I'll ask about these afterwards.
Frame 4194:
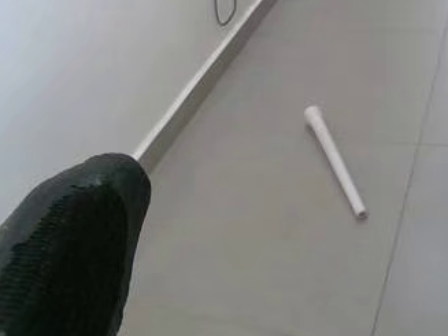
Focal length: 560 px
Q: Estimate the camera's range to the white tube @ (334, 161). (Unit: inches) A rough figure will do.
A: 50 inches
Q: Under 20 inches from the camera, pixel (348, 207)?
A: nope
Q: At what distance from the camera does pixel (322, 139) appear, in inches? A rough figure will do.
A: 52 inches
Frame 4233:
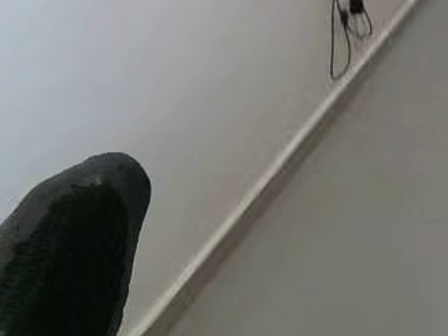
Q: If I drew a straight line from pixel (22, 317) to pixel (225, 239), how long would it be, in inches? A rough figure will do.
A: 48 inches
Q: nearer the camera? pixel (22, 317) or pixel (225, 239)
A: pixel (22, 317)
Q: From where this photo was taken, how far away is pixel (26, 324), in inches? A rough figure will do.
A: 3 inches
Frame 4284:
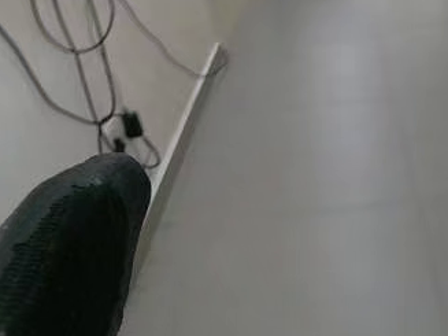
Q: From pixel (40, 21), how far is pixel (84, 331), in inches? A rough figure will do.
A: 41 inches
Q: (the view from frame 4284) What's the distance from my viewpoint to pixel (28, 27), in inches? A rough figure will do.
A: 39 inches
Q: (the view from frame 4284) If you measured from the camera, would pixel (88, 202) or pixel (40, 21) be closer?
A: pixel (88, 202)
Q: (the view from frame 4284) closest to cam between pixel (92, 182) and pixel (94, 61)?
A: pixel (92, 182)
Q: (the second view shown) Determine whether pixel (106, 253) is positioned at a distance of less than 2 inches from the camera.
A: nope
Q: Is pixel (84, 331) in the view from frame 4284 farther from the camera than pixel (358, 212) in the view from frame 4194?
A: nope
